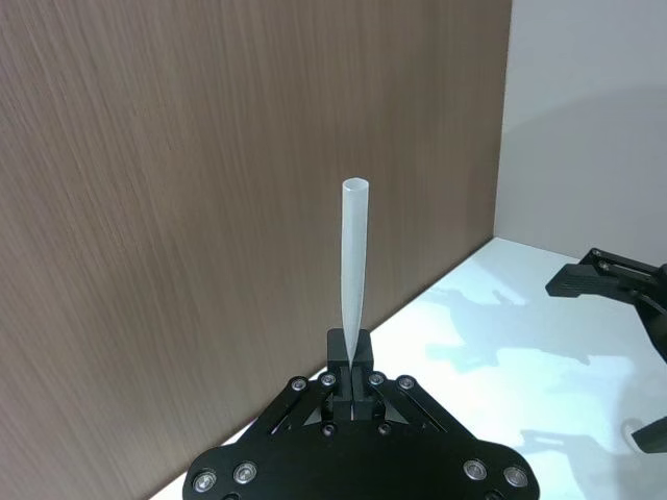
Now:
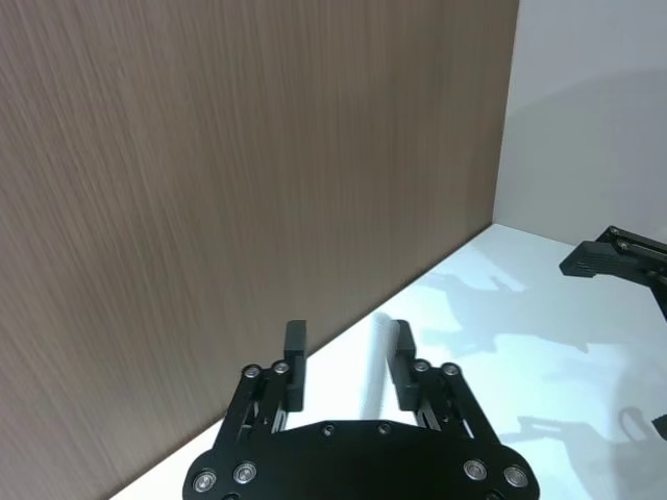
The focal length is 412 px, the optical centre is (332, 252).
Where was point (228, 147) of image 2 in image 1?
[233, 177]
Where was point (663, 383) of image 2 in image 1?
[665, 395]
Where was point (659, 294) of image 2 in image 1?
[642, 311]
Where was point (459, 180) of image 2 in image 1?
[458, 197]
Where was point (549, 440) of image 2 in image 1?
[552, 453]
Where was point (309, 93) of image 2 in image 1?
[308, 122]
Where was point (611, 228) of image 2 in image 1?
[593, 250]
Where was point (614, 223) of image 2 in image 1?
[613, 235]
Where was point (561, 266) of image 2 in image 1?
[546, 287]
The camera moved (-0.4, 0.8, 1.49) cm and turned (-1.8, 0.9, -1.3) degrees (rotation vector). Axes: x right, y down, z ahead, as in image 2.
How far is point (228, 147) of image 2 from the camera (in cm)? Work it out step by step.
In image 1: (233, 177)
Lens distortion: small
Corrected for the turn = (233, 177) rotated by (1.8, -0.9, 1.3) degrees = (227, 161)
Shift in y = 161 − 147 = 14 px
Pixels from centre = 161 − 252 = -91 px
Depth = (focal length × move down − pixels from centre × move ahead) ÷ shift = (412 × 0.8 − (-91) × 1.49) ÷ 14 = (329.6 − (-135.59)) ÷ 14 = 465.19 ÷ 14 = 33.2 cm
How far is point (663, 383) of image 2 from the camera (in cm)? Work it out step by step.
In image 1: (665, 395)
Lens distortion: small
Corrected for the turn = (665, 395) rotated by (1.8, -0.9, 1.3) degrees = (648, 386)
Shift in x = 648 − 663 = -15 px
Pixels from centre = 648 − 332 = 316 px
Depth = (focal length × move right − pixels from centre × move ahead) ÷ shift = (412 × (-0.4) − 316 × 1.49) ÷ (-15) = (-164.8 − 470.84) ÷ (-15) = -635.64 ÷ (-15) = 42.4 cm
